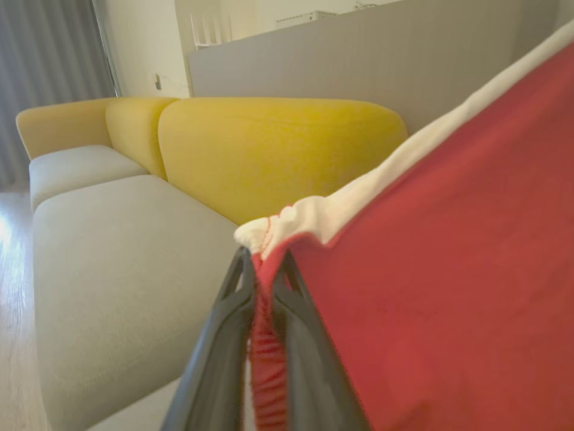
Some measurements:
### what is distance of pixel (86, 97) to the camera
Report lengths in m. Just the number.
2.841

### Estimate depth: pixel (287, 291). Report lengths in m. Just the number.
0.079

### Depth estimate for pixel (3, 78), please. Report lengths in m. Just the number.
2.376

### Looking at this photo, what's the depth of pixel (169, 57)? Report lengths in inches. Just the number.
67.6

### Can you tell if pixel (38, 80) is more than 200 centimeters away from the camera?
yes

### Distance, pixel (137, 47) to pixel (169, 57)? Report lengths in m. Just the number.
0.607

